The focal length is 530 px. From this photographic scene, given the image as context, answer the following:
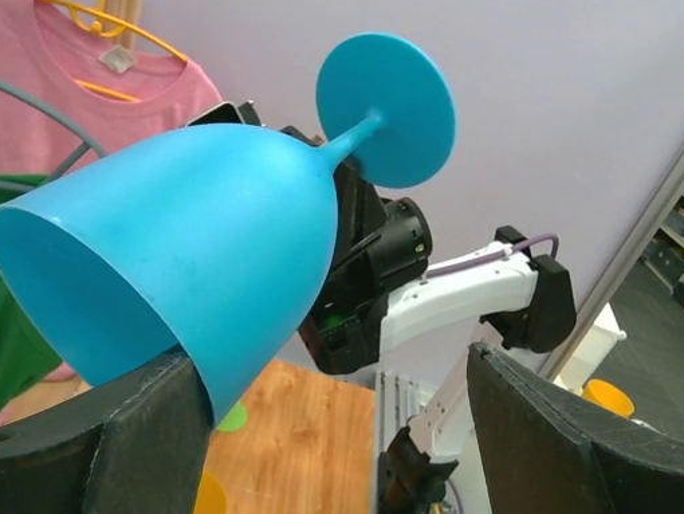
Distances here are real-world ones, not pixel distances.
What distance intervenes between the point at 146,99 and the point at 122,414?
0.691 metres

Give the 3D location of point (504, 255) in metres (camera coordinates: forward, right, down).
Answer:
(0.528, 0.164, -0.001)

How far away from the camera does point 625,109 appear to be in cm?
77.5

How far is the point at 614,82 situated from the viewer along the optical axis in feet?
2.492

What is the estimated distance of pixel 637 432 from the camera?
0.082 m

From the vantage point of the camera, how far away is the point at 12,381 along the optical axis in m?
0.523

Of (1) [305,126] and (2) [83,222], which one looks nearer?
(2) [83,222]

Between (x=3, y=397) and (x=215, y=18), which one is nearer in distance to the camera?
(x=3, y=397)

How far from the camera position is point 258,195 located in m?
0.152

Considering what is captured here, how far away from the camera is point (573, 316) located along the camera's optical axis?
0.555 metres

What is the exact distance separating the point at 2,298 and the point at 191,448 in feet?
1.367

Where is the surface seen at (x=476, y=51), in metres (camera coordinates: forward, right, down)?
(0.756, 0.192, -0.292)

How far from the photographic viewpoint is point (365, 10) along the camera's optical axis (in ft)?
2.431

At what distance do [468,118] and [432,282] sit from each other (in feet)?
1.332

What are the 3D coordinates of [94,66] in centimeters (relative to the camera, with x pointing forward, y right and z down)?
(66.3, -31.0, -23.8)

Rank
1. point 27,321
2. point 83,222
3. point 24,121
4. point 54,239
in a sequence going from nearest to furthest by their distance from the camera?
point 83,222 < point 54,239 < point 27,321 < point 24,121

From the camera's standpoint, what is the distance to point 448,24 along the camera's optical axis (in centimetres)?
74.3

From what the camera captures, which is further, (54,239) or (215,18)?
(215,18)

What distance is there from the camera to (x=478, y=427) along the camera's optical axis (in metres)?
0.135

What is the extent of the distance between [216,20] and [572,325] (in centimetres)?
62.6

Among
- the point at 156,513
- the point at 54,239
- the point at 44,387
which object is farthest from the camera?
the point at 44,387

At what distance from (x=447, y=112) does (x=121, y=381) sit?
18.3cm

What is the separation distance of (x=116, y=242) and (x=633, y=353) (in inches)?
151.24
